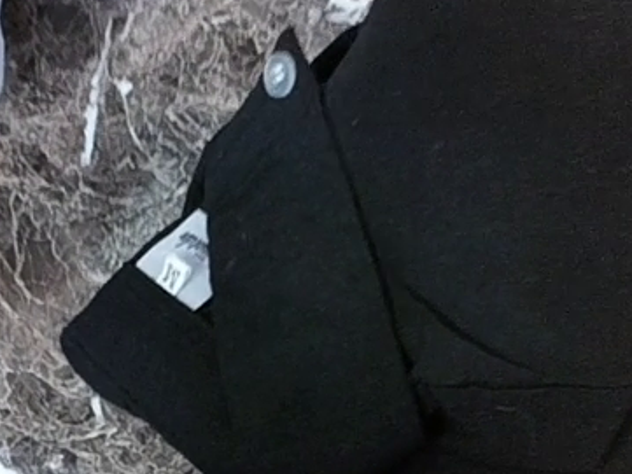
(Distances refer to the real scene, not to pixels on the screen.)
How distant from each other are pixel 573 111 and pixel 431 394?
0.205 ft

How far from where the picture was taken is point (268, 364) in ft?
0.438

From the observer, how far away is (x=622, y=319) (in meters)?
0.102

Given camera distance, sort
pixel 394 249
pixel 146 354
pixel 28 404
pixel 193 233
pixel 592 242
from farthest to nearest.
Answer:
pixel 28 404 → pixel 193 233 → pixel 146 354 → pixel 394 249 → pixel 592 242

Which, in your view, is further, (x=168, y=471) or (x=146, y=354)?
(x=168, y=471)

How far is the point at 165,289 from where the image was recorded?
0.163 meters

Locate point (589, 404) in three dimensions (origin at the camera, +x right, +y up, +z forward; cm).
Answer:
(5.4, -3.2, 10.7)

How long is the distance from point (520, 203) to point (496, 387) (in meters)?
0.036

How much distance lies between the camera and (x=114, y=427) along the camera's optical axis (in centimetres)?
19.5

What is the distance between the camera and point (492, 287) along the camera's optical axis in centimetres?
11.2

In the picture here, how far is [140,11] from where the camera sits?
274mm

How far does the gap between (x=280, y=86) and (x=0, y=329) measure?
0.150 meters

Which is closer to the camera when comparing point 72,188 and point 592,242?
point 592,242

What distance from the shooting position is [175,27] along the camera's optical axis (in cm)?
26.8

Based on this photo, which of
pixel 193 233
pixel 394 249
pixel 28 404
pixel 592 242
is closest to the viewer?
pixel 592 242

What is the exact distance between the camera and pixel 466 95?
0.114m

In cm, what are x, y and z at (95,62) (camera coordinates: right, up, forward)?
(-10.2, 8.4, 26.3)

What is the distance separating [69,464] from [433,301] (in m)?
0.149

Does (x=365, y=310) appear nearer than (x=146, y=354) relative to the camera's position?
Yes

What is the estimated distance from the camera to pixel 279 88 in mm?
152

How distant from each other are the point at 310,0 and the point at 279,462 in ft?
0.712

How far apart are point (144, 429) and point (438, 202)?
5.35 inches

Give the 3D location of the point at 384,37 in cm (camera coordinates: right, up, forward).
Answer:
(1.5, 4.4, 12.7)
